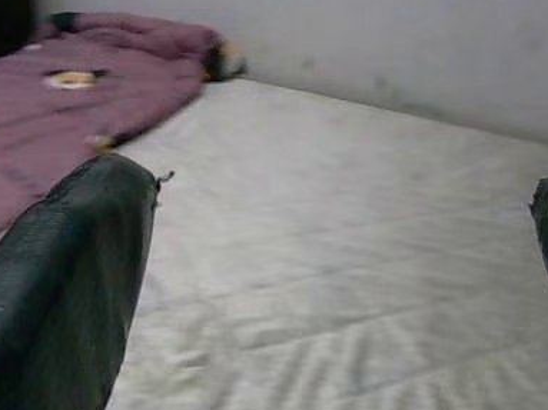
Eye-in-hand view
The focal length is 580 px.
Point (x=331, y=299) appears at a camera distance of 72.1 centimeters.
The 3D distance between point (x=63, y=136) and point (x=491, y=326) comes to 72.3 centimeters.
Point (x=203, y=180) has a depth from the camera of 94.2 centimeters.
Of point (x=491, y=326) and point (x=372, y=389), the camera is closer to point (x=372, y=389).
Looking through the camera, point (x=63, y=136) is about 98.0 centimeters away.
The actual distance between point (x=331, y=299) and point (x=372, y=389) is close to 13.9 centimeters.
